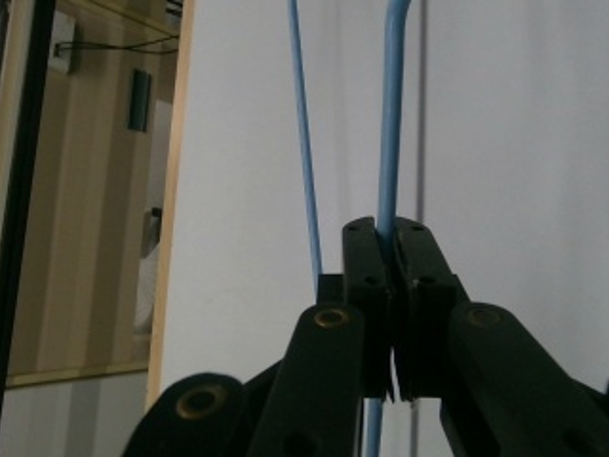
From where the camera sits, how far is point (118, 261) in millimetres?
1351

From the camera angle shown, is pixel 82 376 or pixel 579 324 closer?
pixel 579 324

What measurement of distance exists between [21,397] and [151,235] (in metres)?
0.91

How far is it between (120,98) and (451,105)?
57.06 inches

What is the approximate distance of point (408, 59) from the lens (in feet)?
0.70

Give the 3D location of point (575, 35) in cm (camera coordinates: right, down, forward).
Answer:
(10.4, -7.4, 14.8)

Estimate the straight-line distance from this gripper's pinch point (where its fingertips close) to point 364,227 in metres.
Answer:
0.008

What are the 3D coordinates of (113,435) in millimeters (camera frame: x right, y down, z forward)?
(-569, 618, 1275)

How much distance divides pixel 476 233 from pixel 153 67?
1559 millimetres

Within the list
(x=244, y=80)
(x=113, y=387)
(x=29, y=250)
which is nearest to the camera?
(x=244, y=80)

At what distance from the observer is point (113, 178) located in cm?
137.2

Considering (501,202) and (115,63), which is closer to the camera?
(501,202)

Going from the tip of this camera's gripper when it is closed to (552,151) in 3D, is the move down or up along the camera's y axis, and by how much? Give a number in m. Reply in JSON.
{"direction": "up", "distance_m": 0.036}

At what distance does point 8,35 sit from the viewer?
1.03 m

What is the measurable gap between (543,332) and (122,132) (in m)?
1.48

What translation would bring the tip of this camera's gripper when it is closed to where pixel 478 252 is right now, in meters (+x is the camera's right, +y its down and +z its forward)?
(0.055, 0.004, 0.060)

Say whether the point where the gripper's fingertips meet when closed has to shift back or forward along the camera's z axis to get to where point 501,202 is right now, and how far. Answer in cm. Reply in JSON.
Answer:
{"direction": "forward", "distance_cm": 5.4}

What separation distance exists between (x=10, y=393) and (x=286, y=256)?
1236mm

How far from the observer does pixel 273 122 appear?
31.3 cm

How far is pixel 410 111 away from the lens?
20.9 cm

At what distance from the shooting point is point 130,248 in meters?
1.38

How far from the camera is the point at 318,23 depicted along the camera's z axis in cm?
27.9

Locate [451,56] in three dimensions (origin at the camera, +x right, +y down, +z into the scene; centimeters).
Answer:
(7.1, -8.3, 19.2)

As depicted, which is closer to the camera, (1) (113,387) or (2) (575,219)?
(2) (575,219)

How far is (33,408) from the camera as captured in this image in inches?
46.34

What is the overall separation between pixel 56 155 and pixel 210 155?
1.10 metres

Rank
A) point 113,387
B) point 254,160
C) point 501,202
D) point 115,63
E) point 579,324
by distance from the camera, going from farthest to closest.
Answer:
point 115,63
point 113,387
point 254,160
point 501,202
point 579,324
